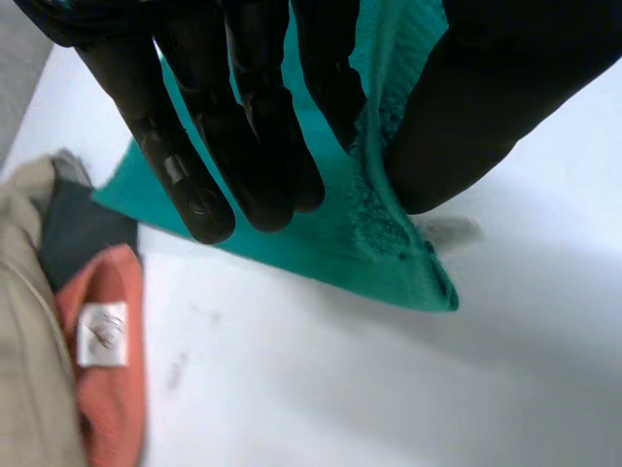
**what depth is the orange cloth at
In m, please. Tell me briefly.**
I'd estimate 0.265 m.

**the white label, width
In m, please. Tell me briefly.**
It's about 0.034 m across.

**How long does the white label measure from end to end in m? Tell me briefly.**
I'd guess 0.048 m.

